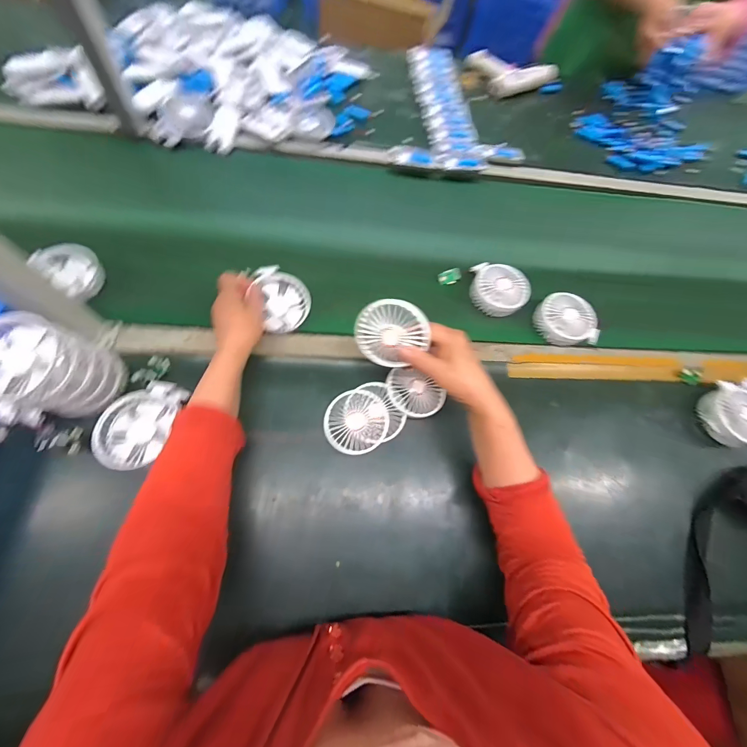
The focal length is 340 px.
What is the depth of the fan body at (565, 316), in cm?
58.0
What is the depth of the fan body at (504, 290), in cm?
58.9
